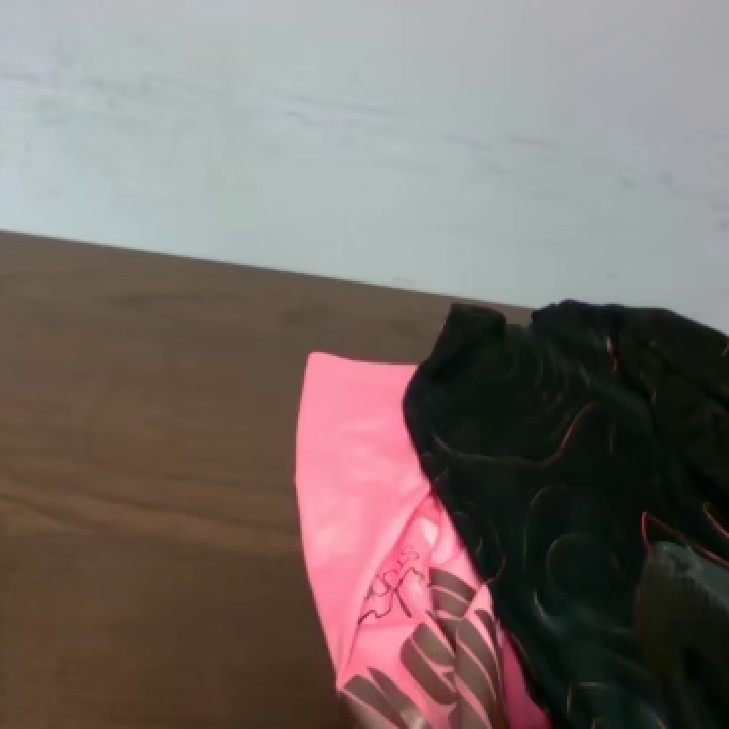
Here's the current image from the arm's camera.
L/R offset to the black garment at (614,436) from the tips? -> 186 mm to the right
Is the black garment at (614,436) beyond where the jaws end up after a 100 mm advance along their pointing direction? Write 1 for yes and 0 for no. -> 1
